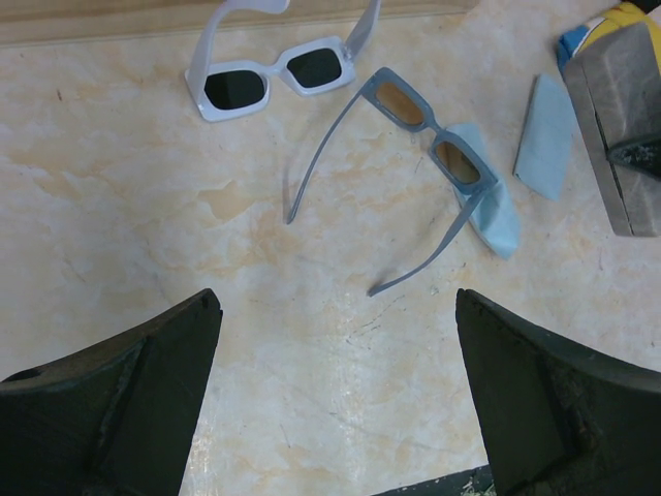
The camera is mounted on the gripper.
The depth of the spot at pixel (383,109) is 374 millimeters.
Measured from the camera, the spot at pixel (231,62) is 326 millimeters away.
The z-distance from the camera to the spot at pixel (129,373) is 86 millimeters.
